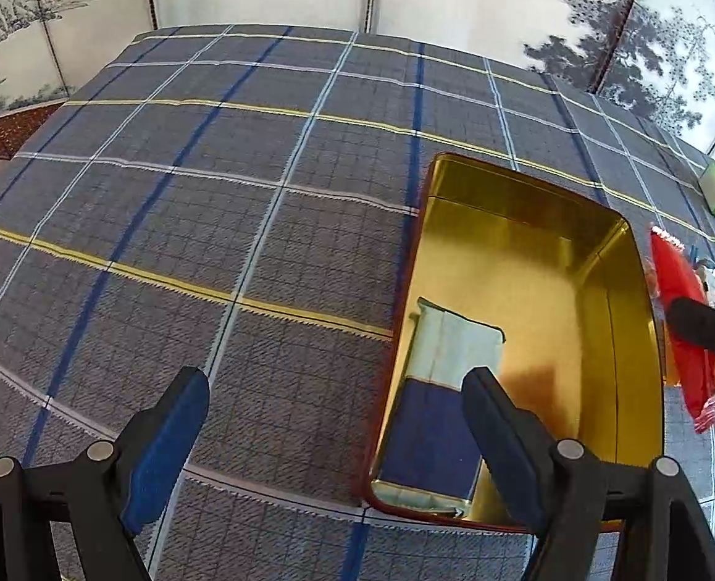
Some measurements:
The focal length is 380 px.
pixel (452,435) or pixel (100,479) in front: pixel (100,479)
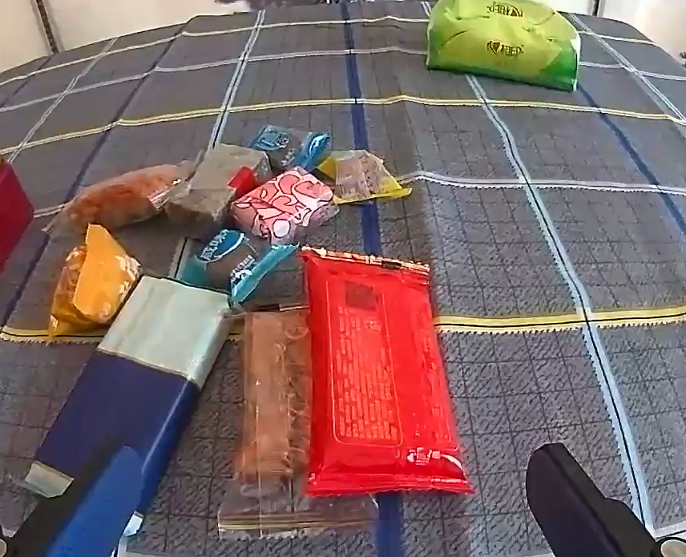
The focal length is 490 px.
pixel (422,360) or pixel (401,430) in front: pixel (401,430)
